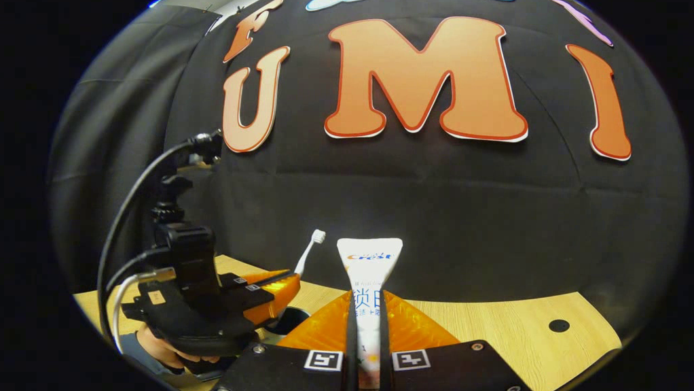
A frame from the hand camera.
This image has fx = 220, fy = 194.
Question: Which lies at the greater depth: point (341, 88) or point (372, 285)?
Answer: Point (341, 88)

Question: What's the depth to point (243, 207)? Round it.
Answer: 55 cm

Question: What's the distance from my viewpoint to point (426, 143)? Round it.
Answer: 32 cm

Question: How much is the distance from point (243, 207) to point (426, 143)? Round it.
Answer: 49 cm

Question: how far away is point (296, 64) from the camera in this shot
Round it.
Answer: 41 cm

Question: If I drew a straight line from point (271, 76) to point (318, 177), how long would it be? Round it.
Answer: 32 cm

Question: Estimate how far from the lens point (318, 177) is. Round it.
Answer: 42 cm

